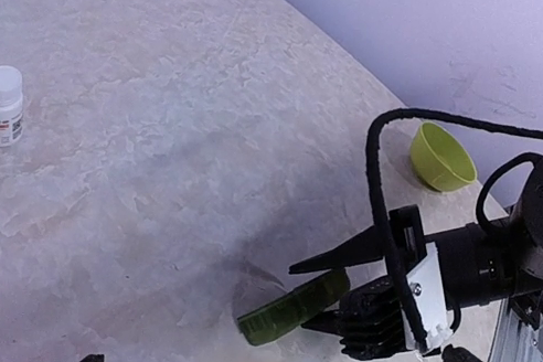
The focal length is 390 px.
The box is how far from the camera, in m? Format: JSON
=> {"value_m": 0.266}
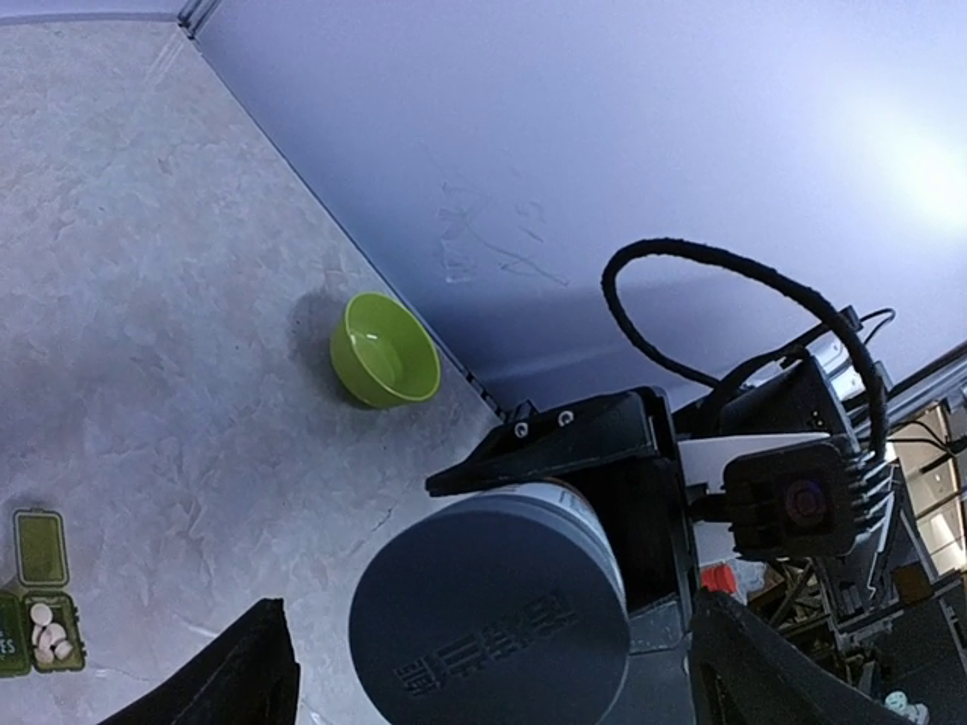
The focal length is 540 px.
The lime-green bowl is how far from the camera, in m? Format: JSON
=> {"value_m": 0.514}
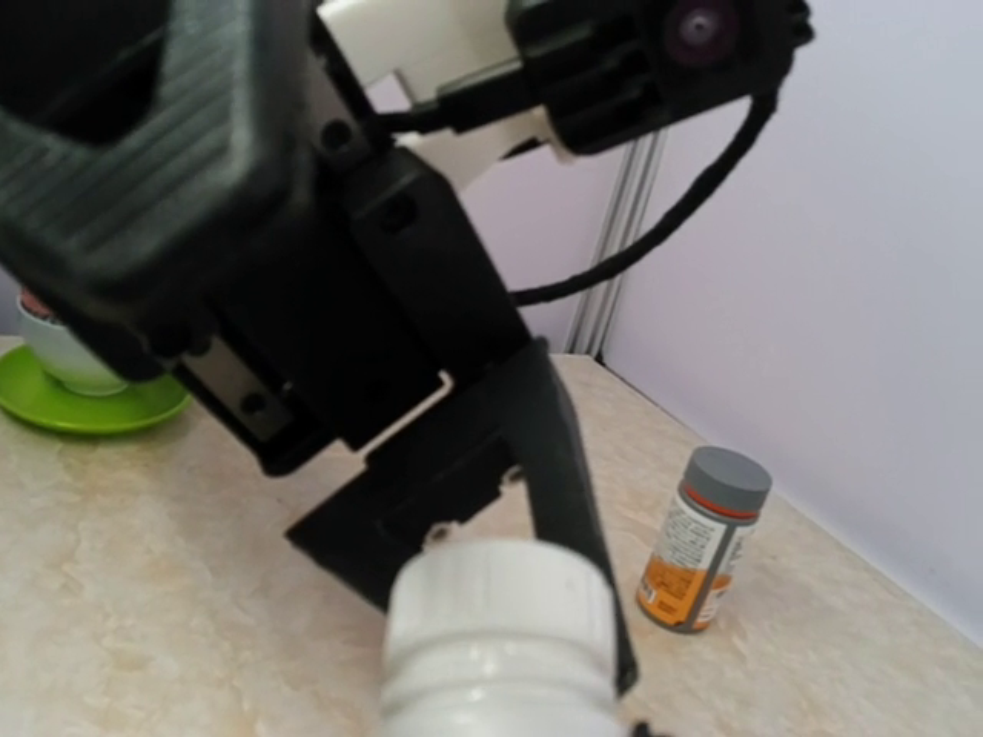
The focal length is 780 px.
The ribbed white cap near (499, 630) is how far from the camera, in m? Format: JSON
=> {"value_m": 0.085}
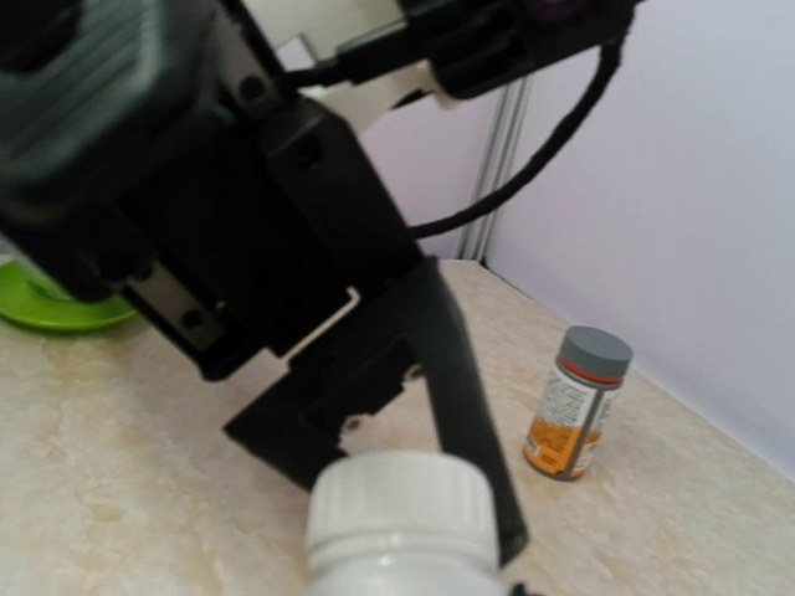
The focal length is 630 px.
The grey-capped orange bottle is how far from the camera, in m? Format: JSON
=> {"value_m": 0.437}
